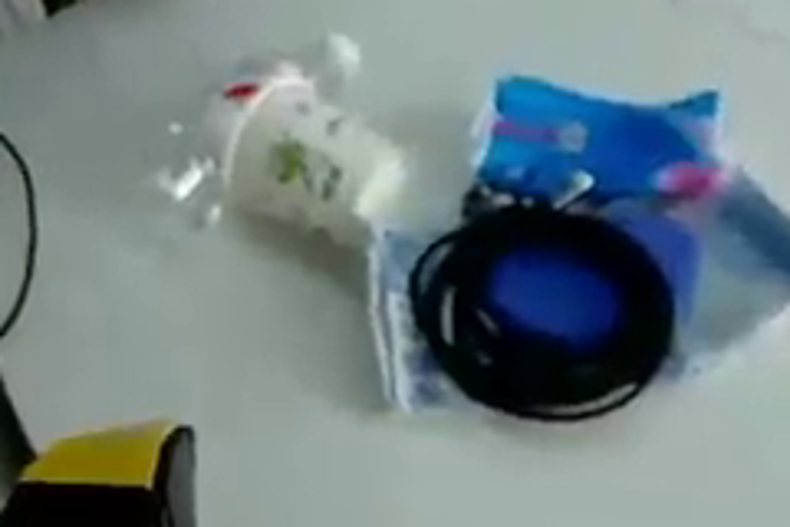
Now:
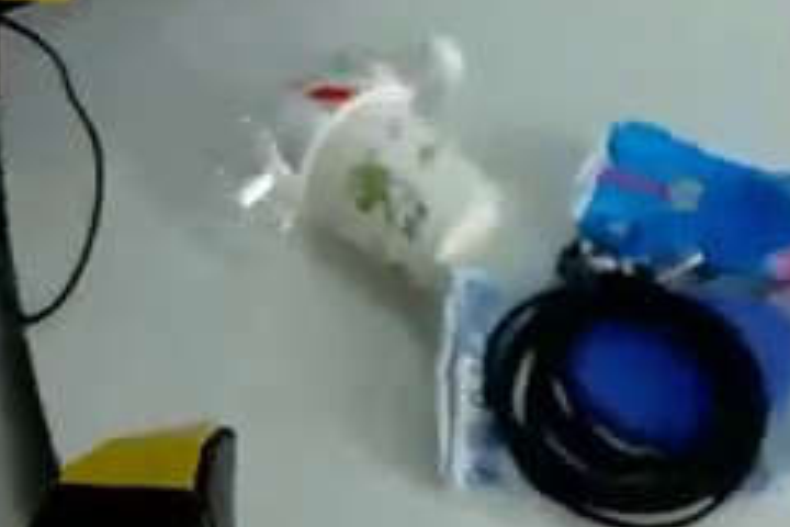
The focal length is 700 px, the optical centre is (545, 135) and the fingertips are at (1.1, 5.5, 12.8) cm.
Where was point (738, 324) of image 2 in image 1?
[639, 238]
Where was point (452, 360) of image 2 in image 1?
[381, 299]
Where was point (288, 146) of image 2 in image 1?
[208, 147]
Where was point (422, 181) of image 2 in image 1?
[333, 149]
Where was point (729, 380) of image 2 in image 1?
[636, 285]
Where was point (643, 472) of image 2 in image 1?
[569, 371]
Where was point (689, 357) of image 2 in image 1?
[597, 269]
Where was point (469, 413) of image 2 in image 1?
[404, 344]
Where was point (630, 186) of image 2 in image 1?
[520, 134]
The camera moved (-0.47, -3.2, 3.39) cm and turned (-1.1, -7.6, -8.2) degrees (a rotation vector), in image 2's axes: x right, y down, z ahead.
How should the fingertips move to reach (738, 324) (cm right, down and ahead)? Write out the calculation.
Same point in image 1: (639, 238)
Lens distortion: too large to triangulate
Estimated depth ≈ 30.0 cm
Right of the camera ≈ 8.7 cm
Down from the camera ≈ 8.5 cm
Offset = (right, down, depth) - fingertips = (8.7, 8.5, 30.0) - (1.1, 5.5, 12.8) = (7.6, 3.0, 17.2) cm
Between the fingers? no
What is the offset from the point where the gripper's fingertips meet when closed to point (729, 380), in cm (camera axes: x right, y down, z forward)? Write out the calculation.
Same point in image 1: (636, 285)
Lens distortion: too large to triangulate
Estimated depth ≈ 26.5 cm
Right of the camera ≈ 7.4 cm
Down from the camera ≈ 9.9 cm
Offset = (right, down, depth) - fingertips = (7.4, 9.9, 26.5) - (1.1, 5.5, 12.8) = (6.3, 4.4, 13.7) cm
Between the fingers? no
